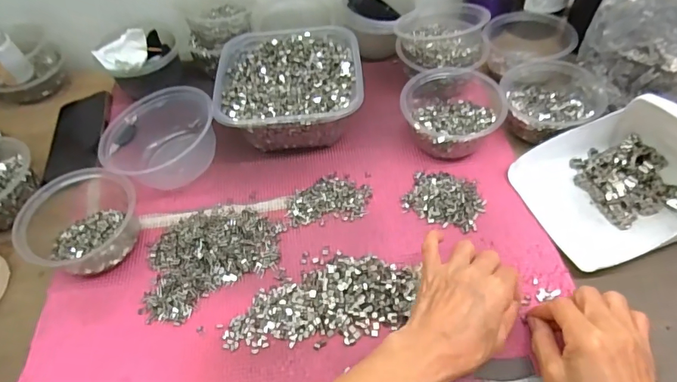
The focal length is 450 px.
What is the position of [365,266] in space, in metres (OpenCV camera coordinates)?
(0.027, 0.075, 0.444)

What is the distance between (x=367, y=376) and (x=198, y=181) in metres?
0.323

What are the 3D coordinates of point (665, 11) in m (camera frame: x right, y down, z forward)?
(0.368, -0.202, 0.502)

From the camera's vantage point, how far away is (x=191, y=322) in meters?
0.429

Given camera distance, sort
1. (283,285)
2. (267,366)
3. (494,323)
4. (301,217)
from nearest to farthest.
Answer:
(494,323)
(267,366)
(283,285)
(301,217)

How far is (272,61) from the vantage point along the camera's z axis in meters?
0.574

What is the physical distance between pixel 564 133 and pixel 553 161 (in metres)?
0.032

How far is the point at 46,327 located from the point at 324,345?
0.272 meters

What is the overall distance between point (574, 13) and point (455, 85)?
8.47 inches

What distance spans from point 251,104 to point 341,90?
0.108m

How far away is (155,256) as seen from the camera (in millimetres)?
473

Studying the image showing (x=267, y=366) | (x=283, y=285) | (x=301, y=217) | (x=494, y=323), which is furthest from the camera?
(x=301, y=217)

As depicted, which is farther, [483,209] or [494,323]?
[483,209]

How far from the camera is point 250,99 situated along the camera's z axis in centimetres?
53.5

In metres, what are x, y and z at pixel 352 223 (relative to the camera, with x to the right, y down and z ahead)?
(0.015, 0.035, 0.485)

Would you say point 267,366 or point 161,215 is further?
point 161,215

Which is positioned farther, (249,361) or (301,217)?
(301,217)

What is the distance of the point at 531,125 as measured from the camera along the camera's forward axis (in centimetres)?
51.5

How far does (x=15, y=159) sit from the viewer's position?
0.523m

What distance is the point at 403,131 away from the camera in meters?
0.556

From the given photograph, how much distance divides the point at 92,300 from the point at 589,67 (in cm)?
61.5

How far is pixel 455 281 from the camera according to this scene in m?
0.363

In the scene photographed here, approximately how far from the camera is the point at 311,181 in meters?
0.523
